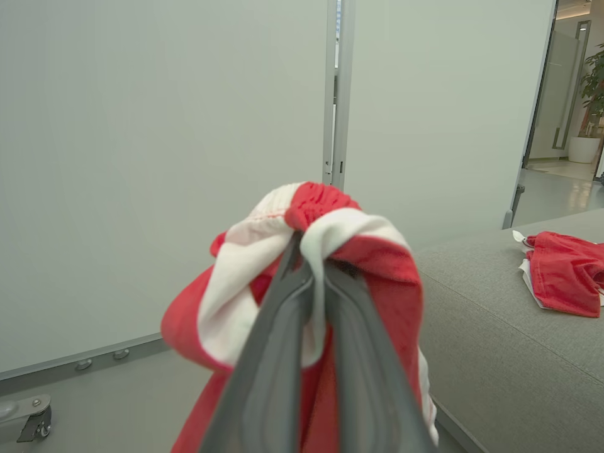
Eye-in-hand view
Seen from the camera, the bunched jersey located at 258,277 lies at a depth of 10 cm.
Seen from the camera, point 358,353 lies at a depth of 6 cm.
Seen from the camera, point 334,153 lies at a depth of 90 cm.
